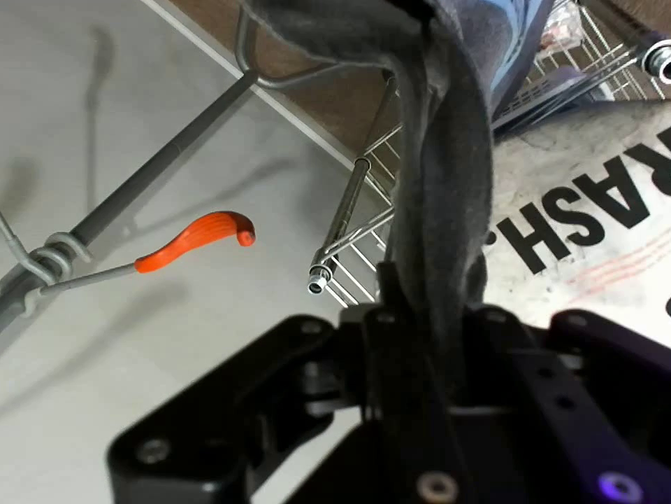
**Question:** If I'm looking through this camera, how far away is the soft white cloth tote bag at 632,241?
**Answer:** 413 millimetres, roughly.

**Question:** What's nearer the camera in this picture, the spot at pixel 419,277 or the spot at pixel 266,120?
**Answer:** It looks like the spot at pixel 419,277 is nearer.

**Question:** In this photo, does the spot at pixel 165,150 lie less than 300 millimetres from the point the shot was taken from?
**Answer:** No.

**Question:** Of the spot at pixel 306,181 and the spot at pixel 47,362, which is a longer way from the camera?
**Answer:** The spot at pixel 306,181, it's more distant.

